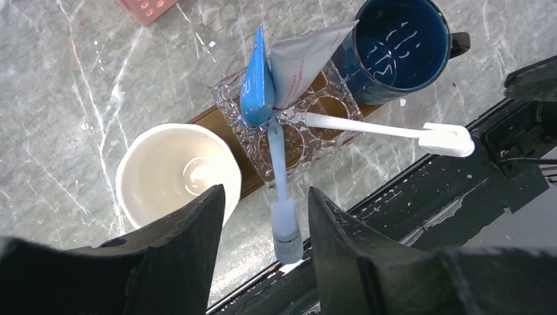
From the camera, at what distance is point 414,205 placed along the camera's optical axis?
0.357m

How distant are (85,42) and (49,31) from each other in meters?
0.038

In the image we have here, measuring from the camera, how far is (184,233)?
0.085 metres

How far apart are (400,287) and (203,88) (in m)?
0.320

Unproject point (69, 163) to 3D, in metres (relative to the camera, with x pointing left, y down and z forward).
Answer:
(0.230, 0.004, 0.310)

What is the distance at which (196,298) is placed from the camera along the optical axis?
9.7 cm

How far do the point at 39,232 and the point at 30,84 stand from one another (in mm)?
162

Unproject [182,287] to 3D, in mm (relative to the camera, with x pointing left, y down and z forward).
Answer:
(28, 37, 82)

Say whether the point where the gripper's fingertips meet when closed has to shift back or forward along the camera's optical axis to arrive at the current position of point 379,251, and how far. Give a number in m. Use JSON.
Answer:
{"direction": "back", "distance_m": 0.081}

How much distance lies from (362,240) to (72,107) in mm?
351

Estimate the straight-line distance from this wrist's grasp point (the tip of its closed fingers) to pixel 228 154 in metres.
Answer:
0.057

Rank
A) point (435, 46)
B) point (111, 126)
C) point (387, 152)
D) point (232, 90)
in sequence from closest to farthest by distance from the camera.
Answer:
point (232, 90)
point (435, 46)
point (111, 126)
point (387, 152)

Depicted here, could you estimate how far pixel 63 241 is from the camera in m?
0.309

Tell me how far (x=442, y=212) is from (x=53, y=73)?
0.488 metres

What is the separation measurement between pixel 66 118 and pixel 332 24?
0.327m

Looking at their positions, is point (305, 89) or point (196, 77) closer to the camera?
point (305, 89)

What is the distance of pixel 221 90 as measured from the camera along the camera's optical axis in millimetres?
225

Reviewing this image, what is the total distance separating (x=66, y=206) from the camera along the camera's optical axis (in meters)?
0.309

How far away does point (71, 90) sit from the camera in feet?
1.020

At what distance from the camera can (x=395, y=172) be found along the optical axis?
14.00 inches

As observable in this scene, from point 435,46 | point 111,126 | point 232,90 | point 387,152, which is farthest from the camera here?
point 387,152

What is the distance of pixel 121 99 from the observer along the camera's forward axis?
317 millimetres

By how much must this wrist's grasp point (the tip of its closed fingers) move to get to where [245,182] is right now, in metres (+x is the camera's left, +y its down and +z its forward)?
(0.030, 0.008, 0.168)

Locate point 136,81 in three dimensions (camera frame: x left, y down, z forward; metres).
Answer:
(0.160, -0.089, 0.319)

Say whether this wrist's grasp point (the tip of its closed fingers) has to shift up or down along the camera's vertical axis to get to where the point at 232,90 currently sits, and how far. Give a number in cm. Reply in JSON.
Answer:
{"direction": "up", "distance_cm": 7.2}

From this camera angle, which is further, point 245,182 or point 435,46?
point 245,182

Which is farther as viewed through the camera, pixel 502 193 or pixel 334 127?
pixel 502 193
